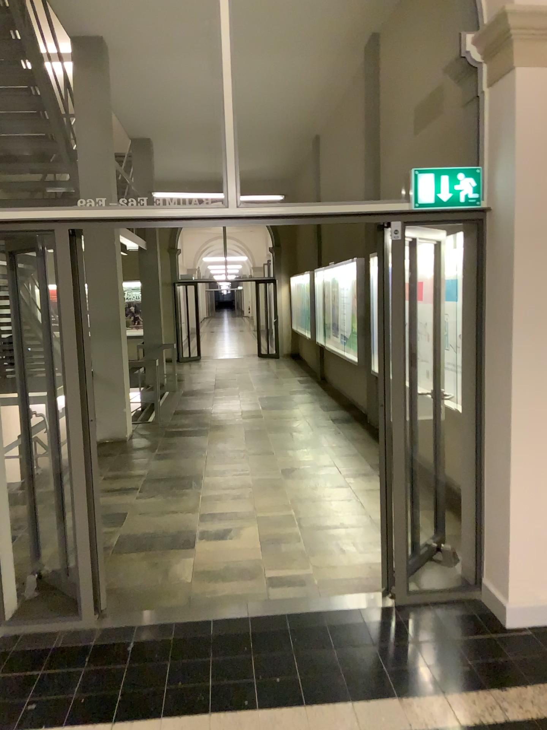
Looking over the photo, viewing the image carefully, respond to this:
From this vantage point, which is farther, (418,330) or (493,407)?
(418,330)

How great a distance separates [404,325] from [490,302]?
54 cm

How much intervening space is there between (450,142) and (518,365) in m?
1.44

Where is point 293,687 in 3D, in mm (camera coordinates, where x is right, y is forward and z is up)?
(93, 2672, -1461)

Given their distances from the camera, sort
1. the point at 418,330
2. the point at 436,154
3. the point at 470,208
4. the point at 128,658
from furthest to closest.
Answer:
the point at 436,154 > the point at 418,330 > the point at 470,208 > the point at 128,658

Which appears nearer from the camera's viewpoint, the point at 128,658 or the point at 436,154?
the point at 128,658

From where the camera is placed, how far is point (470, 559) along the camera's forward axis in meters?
3.68

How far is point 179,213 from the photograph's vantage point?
304 centimetres

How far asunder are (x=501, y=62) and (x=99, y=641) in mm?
3452

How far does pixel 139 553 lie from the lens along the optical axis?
4.13m

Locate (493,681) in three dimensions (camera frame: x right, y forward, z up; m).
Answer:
(0.97, 2.67, -1.43)

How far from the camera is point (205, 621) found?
10.6 ft

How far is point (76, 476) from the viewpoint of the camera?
10.5 feet

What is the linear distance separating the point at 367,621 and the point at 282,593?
56 centimetres

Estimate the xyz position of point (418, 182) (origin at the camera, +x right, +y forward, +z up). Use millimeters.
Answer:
(751, 3094, 894)

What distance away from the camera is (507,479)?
3051 mm

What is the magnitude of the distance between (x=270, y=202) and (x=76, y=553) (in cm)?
220

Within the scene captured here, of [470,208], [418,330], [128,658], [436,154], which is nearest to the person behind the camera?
[128,658]

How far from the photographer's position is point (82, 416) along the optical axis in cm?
312

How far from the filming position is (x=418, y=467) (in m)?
3.75

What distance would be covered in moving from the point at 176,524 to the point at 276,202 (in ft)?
8.72

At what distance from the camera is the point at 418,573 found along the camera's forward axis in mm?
3650

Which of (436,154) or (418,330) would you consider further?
(436,154)
